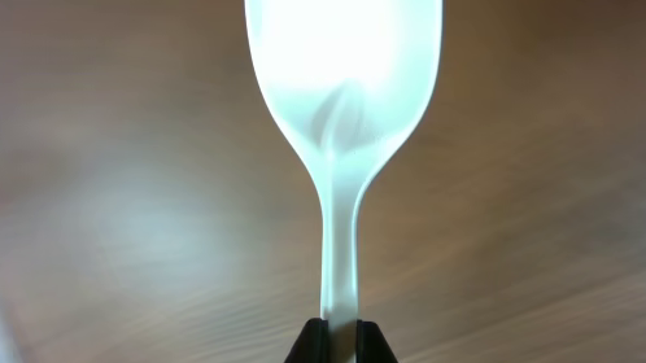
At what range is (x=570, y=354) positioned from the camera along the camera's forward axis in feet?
0.512

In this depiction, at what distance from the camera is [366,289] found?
0.570 feet

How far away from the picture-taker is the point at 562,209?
0.150 meters

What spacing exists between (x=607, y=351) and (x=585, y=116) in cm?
8.9

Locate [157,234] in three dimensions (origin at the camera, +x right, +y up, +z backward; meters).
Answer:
(-0.076, -0.024, -0.196)

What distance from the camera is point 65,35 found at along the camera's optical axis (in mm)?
193

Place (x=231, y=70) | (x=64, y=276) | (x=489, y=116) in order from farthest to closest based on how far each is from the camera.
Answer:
(x=64, y=276), (x=231, y=70), (x=489, y=116)

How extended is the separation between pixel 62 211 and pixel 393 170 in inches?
6.33

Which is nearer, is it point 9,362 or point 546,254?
point 546,254

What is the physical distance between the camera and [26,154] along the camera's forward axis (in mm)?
209

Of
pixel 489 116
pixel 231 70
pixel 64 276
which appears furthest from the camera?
pixel 64 276

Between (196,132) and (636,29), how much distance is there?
0.555 feet

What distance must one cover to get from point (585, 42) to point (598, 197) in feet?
0.180

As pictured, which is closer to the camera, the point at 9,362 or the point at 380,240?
the point at 380,240

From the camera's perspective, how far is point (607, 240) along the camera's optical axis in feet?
0.483

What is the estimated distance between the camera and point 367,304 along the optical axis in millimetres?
175

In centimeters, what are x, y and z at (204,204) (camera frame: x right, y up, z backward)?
(-5.2, -1.0, -18.7)

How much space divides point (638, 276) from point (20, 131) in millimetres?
274

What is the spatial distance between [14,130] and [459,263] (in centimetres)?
21.5

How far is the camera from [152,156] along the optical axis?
0.626 ft

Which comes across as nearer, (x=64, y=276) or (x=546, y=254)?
(x=546, y=254)

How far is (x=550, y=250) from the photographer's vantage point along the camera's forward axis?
6.02 inches

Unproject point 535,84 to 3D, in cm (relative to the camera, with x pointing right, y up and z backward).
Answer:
(7.6, 3.4, -14.7)
